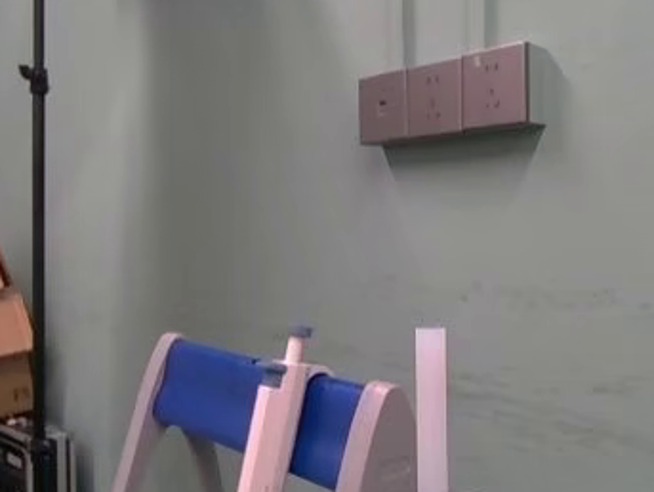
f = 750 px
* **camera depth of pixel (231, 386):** 59.4 centimetres
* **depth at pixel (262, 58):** 118.4 centimetres
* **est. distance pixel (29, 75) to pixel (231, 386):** 75.6 centimetres
